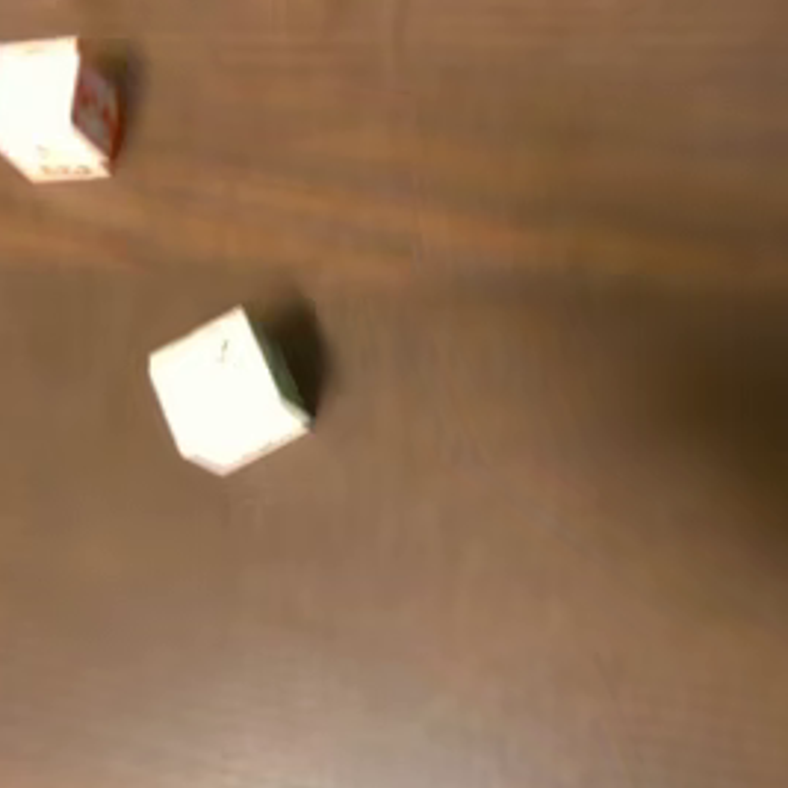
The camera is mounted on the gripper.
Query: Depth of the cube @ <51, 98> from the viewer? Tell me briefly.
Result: Its depth is about 29.3 centimetres.
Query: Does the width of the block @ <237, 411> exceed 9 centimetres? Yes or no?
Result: no
